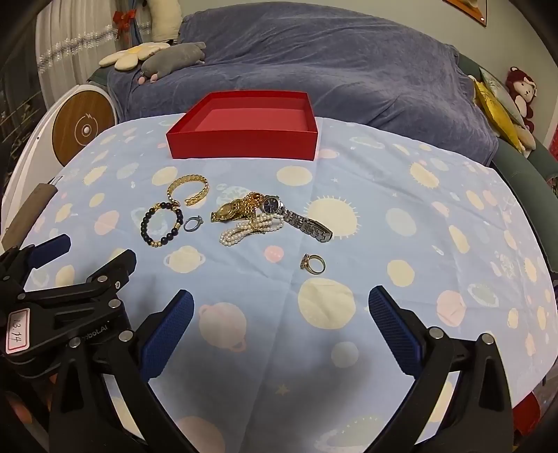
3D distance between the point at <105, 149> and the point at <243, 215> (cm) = 45.2
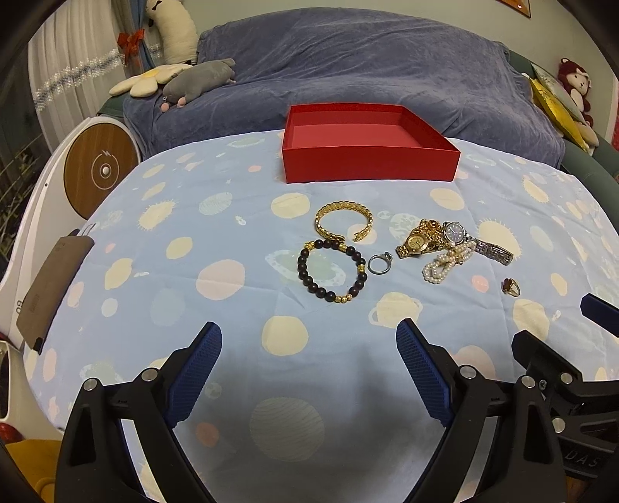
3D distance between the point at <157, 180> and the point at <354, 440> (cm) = 47.7
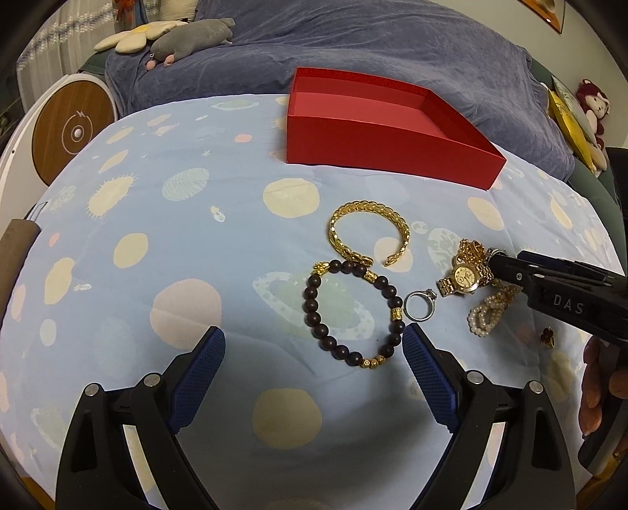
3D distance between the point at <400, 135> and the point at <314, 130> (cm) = 7.5
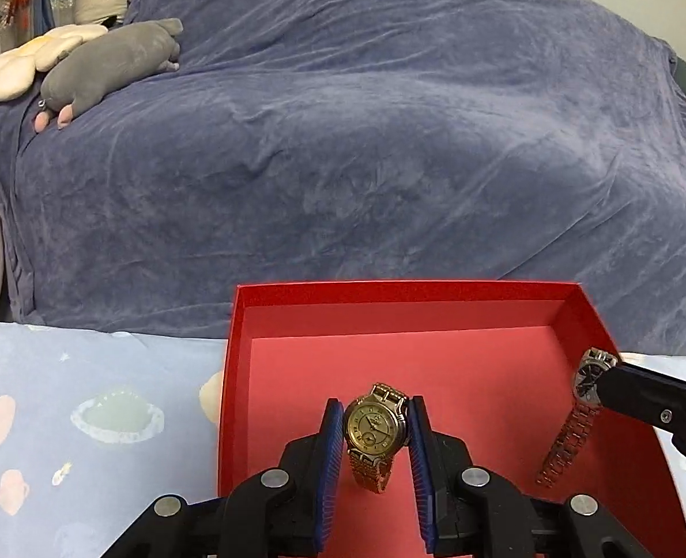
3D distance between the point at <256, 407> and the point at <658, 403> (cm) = 20.5
